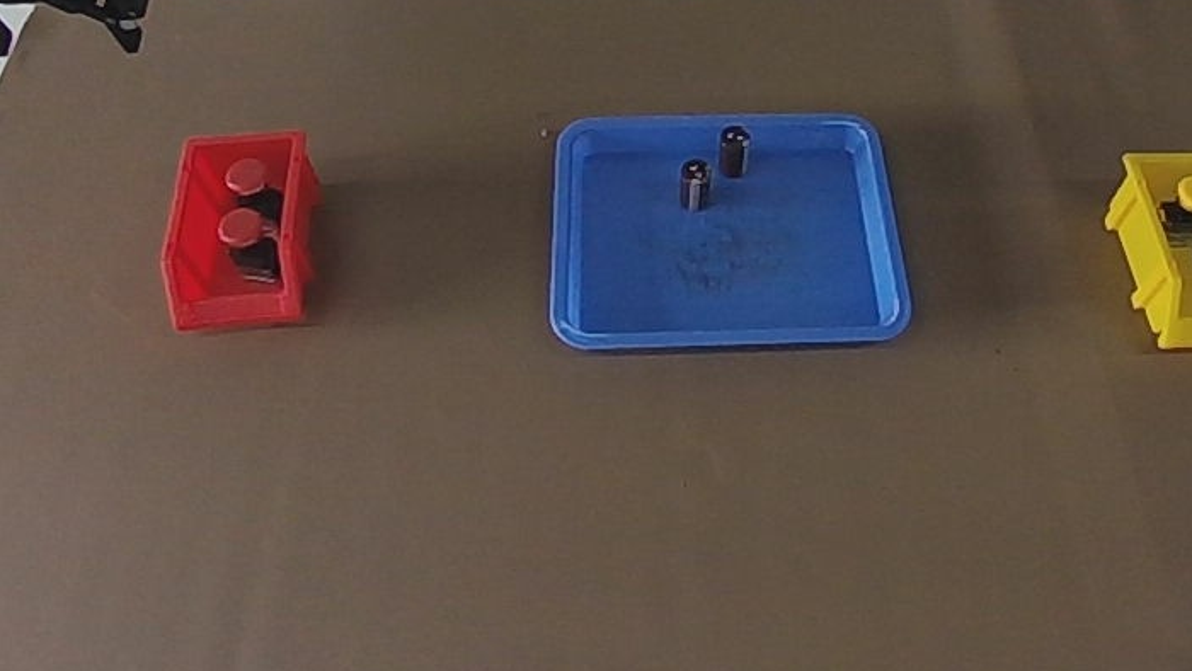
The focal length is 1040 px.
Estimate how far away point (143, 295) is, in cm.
98.6
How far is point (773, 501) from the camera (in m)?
0.884
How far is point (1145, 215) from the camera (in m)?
1.006
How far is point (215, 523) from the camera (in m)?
0.864
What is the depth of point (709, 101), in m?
1.141
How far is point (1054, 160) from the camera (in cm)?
109.7
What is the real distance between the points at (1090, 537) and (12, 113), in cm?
113.8
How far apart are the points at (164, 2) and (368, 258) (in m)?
0.453
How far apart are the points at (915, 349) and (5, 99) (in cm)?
98.2
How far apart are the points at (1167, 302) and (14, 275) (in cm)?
108.1
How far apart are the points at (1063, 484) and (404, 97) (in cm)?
76.0
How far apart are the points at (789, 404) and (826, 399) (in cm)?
3.4
